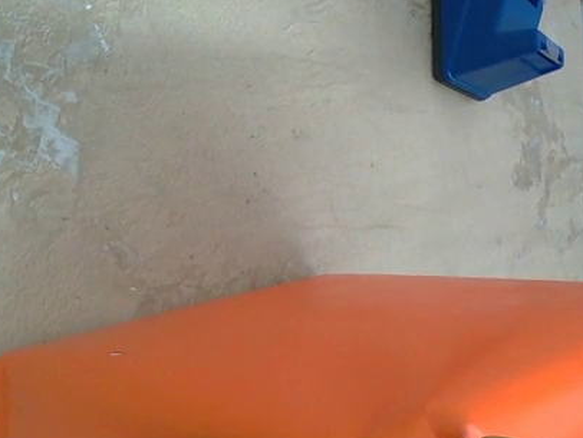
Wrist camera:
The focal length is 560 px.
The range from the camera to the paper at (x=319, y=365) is 5 inches.
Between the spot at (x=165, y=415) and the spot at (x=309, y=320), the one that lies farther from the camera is the spot at (x=309, y=320).
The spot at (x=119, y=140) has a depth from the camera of 8 inches.
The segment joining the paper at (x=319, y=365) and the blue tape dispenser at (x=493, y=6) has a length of 12 inches.
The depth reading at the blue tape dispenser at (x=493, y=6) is 13 inches.
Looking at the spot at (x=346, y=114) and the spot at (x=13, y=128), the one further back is the spot at (x=346, y=114).
